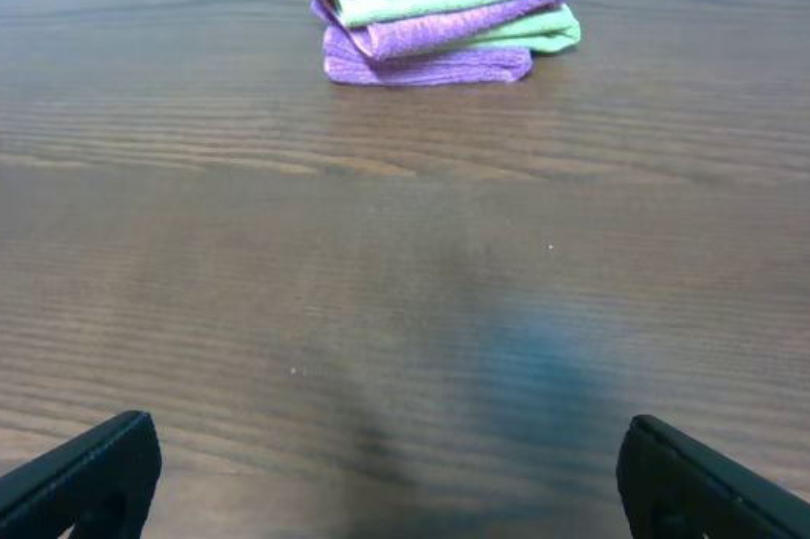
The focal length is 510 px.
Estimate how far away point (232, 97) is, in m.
0.381
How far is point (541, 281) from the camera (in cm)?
25.3
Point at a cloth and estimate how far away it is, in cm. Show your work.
Location: (495, 64)
Edge pixels: (325, 52), (521, 76)
Size in pixels = √((521 − 325)² + (76 − 52)²) = 197 px
True size ≈ 14.1 cm
Distance from the camera = focal length × true size ÷ size in pixels = 510 × 14.1 ÷ 197 = 36.5 cm
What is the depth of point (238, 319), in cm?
25.3
